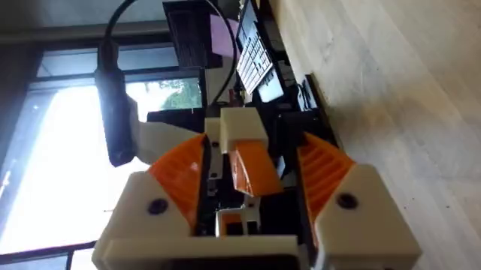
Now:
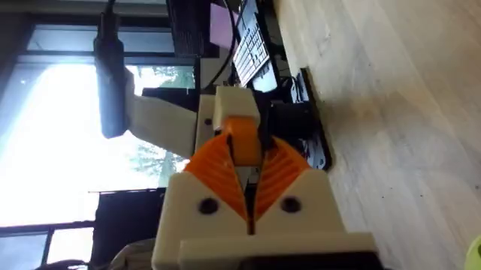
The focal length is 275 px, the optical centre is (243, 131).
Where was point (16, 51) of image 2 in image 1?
[27, 79]
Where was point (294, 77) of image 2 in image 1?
[300, 84]
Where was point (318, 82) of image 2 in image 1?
[325, 88]
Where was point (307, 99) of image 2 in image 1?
[314, 106]
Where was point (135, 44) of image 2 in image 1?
[140, 61]
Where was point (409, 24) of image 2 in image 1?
[417, 25]
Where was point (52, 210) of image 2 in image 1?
[72, 231]
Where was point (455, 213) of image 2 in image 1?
out of view
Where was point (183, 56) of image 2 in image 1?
[187, 69]
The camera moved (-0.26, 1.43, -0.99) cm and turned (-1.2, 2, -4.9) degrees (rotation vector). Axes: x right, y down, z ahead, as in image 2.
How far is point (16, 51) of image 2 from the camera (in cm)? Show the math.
Same point in image 1: (27, 79)
Lens distortion: small
With the camera's turn undone = (27, 79) rotated by (1.2, -2, 4.9) degrees = (16, 52)
Parallax in y = 52 − 51 = 1 px, too small to triangulate
Estimated depth ≈ 313.5 cm
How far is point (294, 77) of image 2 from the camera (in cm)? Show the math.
Same point in image 1: (300, 84)
Lens distortion: small
With the camera's turn undone = (300, 84) rotated by (1.2, -2, 4.9) degrees = (294, 83)
Parallax in y = 83 − 77 = 6 px, too small to triangulate
Estimated depth ≈ 56.0 cm
